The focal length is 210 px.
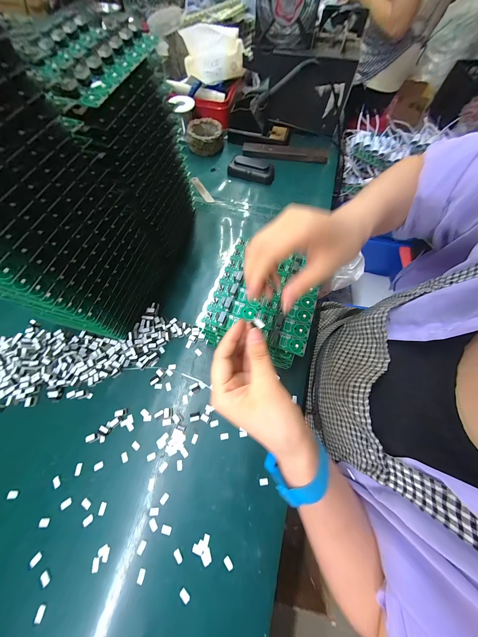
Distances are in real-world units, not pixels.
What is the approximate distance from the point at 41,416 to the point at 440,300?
20.20 inches

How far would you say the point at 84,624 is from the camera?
8.75 inches

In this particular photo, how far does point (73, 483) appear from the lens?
0.270 m

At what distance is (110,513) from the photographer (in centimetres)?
25.8

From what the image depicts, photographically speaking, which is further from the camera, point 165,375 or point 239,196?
point 239,196

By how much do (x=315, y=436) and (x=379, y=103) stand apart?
142.1 cm

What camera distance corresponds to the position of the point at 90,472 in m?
0.274

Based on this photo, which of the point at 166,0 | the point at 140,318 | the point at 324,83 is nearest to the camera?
the point at 140,318

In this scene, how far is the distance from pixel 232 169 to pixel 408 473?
0.588 m

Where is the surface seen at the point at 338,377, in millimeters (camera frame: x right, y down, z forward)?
(121, 72, 250)

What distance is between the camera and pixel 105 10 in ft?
2.477

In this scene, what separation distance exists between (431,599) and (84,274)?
1.301 ft

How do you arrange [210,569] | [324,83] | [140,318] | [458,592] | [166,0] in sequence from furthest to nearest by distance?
[166,0], [324,83], [140,318], [210,569], [458,592]

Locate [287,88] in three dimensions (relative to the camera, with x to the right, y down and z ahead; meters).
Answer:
(0.105, -0.501, 0.447)

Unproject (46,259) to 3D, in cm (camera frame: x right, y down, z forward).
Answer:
(-18.1, -5.5, 19.3)

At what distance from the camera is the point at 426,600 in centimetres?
13.7

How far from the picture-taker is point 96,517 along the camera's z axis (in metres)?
0.257

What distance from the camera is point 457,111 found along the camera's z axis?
163.6 cm

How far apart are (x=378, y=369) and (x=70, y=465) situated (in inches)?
16.08

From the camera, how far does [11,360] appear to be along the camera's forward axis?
0.309 metres

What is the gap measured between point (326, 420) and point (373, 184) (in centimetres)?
29.1

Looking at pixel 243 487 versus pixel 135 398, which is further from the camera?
pixel 135 398

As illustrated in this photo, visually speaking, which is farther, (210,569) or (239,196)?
(239,196)
